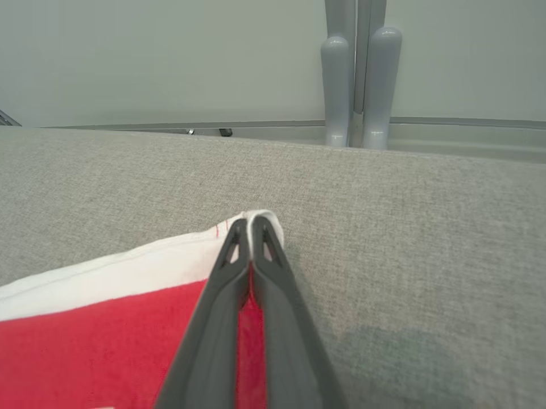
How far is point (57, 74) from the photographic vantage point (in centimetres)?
51.3

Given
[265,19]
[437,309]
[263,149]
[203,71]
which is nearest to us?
[437,309]

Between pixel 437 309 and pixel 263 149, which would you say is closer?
pixel 437 309

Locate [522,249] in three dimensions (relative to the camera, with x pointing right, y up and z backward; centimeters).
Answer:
(9.3, -1.7, -11.3)

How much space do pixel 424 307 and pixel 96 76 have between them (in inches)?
24.59

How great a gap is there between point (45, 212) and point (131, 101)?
0.457 metres

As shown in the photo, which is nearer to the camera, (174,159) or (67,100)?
(174,159)

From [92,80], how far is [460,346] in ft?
2.153

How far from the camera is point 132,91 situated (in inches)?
20.39

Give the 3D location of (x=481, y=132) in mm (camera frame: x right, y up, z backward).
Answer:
(337, 117, -487)

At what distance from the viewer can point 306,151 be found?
0.170m

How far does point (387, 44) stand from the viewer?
375mm

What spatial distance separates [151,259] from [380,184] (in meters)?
0.117

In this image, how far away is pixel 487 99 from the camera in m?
0.426

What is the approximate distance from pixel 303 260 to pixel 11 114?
94.8cm

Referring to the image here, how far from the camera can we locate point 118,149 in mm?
198

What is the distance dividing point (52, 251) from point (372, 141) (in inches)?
18.86

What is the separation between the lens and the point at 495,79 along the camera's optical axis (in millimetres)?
394

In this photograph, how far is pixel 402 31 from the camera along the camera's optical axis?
36.4 centimetres

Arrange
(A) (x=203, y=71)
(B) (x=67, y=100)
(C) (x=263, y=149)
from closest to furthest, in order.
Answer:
(C) (x=263, y=149)
(A) (x=203, y=71)
(B) (x=67, y=100)

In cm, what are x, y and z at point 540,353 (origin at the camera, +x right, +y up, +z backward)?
(8.1, -4.5, -9.1)

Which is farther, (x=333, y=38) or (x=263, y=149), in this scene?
(x=333, y=38)

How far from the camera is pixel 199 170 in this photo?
169 millimetres
